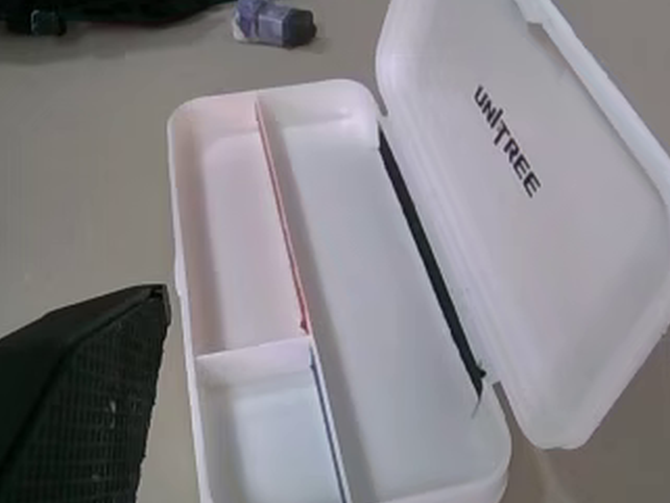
is the case @ [349, 366] further away than 100 mm from cam
Return a boolean. Answer: true
Need depth of the spot at pixel [24, 80] from the camera. Answer in millimeters. Number only. Answer: 384
How far is the spot at pixel [485, 456] from where the picture was taken? Answer in millimeters. Number only. Answer: 235
Compute the depth of the spot at pixel [372, 491] in camera coordinates. Answer in millimeters. Number only. Answer: 230
What's the range from the camera to the spot at pixel [264, 232]? Answer in millimeters. Number only. Answer: 304
Depth to the spot at pixel [460, 314], please. Answer in millimeters. Number only. Answer: 265
In terms of depth, which comes first from the camera: the spot at pixel [80, 11] or the spot at pixel [572, 232]? Answer: spot at pixel [572, 232]
